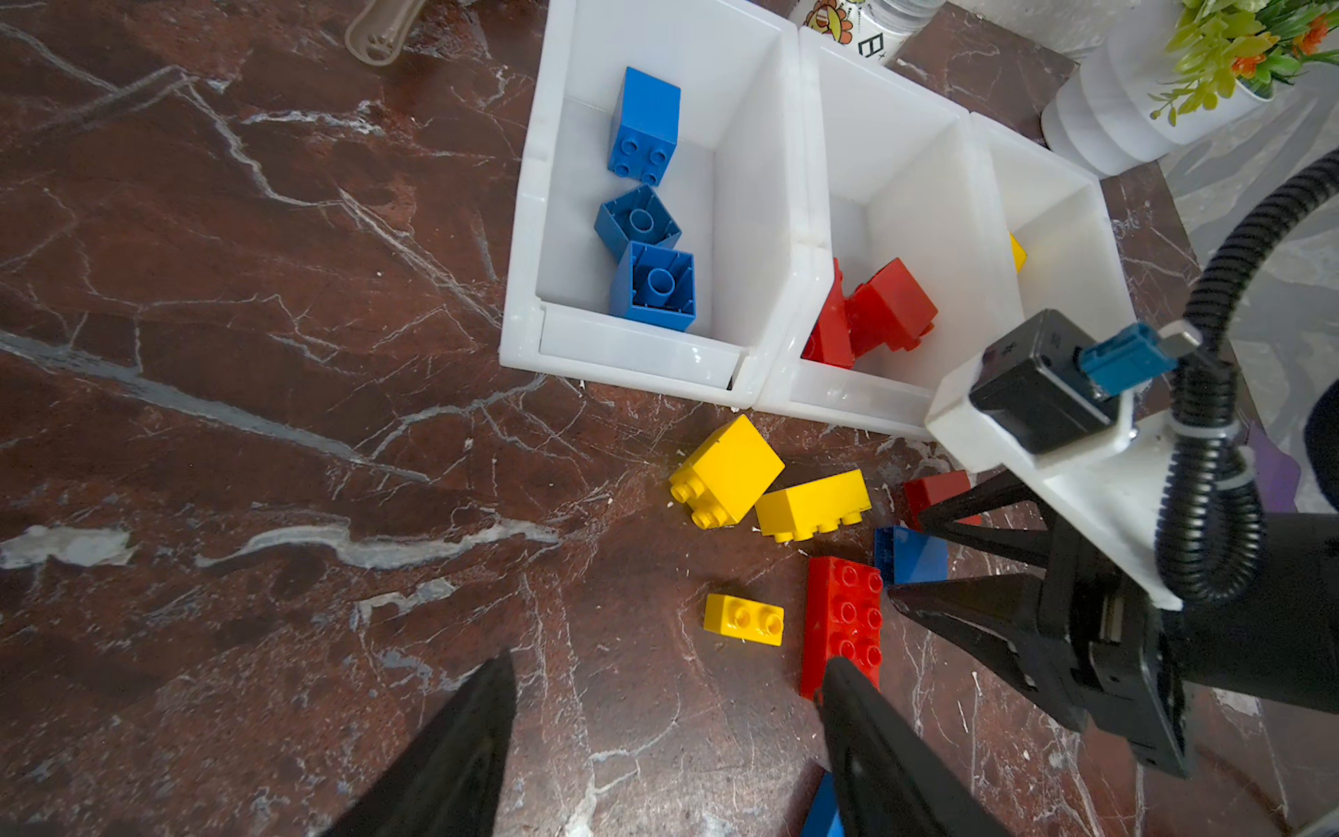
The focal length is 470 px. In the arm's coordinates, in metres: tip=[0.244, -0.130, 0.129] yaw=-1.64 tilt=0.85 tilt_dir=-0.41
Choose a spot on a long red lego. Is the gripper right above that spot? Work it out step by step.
Long red lego: at (844, 617)
Where the gripper would land: (559, 633)
Error right in the image ≈ 0.134 m
Error up in the image ≈ 0.004 m
Image right, in the arm's axes = (cos(yaw), sin(yaw)) = (cos(-1.64), sin(-1.64)) = (-0.069, -0.998)
Image up, in the arm's axes = (-sin(yaw), cos(yaw)) = (0.998, -0.069)
Move = error right × image right + error up × image up = 0.134 × (-0.069, -0.998) + 0.004 × (0.998, -0.069) = (-0.005, -0.134) m
New position = tip + move = (0.244, -0.130) + (-0.005, -0.134) = (0.239, -0.264) m
Distance to move = √((-0.005)² + (-0.134)²) = 0.134 m
Lined up (within 0.02 m)? 0.134 ≥ 0.02, so no
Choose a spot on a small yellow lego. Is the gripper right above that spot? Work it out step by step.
Small yellow lego: at (736, 617)
Where the gripper would land: (559, 633)
Error right in the image ≈ 0.074 m
Error up in the image ≈ 0.006 m
Image right, in the arm's axes = (cos(yaw), sin(yaw)) = (cos(-1.64), sin(-1.64)) = (-0.069, -0.998)
Image up, in the arm's axes = (-sin(yaw), cos(yaw)) = (0.998, -0.069)
Move = error right × image right + error up × image up = 0.074 × (-0.069, -0.998) + 0.006 × (0.998, -0.069) = (0.001, -0.074) m
New position = tip + move = (0.244, -0.130) + (0.001, -0.074) = (0.245, -0.204) m
Distance to move = √(0.001² + (-0.074)²) = 0.074 m
Lined up (within 0.02 m)? 0.074 ≥ 0.02, so no
